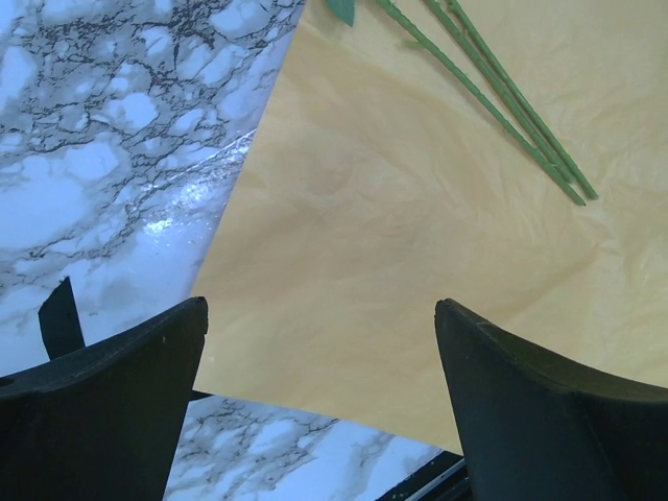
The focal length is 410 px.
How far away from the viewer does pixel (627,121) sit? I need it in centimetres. Approx. 31.0 cm
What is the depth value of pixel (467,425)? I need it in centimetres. Approx. 11.6 cm
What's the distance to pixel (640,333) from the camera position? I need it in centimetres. Approx. 35.4 cm
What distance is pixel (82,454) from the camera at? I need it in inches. Approx. 3.0 in
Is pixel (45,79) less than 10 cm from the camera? No
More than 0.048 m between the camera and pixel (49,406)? Yes
